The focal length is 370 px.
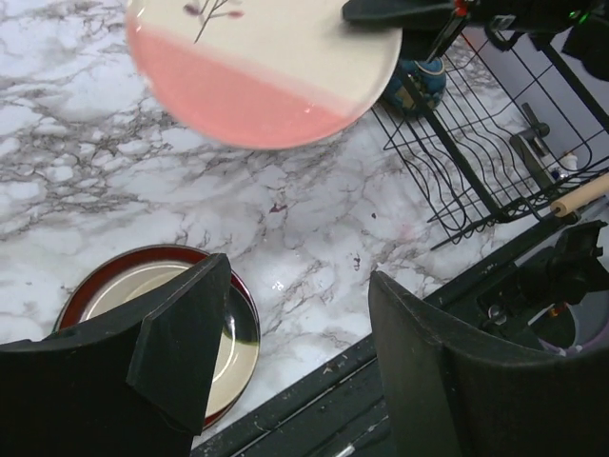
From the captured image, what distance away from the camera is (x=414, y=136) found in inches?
24.90

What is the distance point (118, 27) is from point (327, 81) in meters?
0.462

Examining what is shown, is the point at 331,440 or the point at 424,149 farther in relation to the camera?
the point at 424,149

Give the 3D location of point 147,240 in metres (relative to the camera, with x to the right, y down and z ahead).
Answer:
(-0.196, 0.009, 0.455)

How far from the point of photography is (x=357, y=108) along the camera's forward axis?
0.900ft

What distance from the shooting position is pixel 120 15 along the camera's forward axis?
0.574 meters

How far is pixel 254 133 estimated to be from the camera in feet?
0.898

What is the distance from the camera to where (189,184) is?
499mm

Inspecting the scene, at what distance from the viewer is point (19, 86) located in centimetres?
48.5

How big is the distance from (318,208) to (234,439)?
308 millimetres

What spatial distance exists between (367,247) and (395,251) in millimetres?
44

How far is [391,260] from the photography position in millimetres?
540

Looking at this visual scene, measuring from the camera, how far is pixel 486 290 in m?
0.563

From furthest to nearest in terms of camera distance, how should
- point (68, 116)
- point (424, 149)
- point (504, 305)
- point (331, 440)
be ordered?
point (424, 149), point (504, 305), point (68, 116), point (331, 440)

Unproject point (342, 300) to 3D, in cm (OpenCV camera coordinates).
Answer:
(4.7, 8.9, 49.5)

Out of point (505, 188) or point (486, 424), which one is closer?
point (486, 424)

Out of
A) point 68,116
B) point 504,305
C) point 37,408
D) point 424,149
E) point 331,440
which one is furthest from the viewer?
point 424,149

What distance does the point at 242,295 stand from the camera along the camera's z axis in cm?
41.3

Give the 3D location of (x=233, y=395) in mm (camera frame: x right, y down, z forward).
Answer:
(-73, 162, 369)

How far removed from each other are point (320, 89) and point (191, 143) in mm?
298

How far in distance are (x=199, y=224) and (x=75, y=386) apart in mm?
433

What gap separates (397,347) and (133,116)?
521 mm

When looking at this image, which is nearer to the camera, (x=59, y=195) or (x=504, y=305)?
(x=59, y=195)
